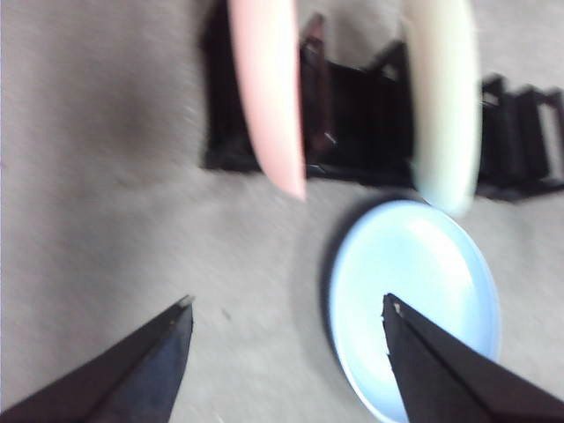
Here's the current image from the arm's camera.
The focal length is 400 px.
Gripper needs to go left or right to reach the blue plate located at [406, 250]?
right
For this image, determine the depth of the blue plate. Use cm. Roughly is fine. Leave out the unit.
40
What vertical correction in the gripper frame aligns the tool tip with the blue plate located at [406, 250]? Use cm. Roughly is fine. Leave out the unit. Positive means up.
-11
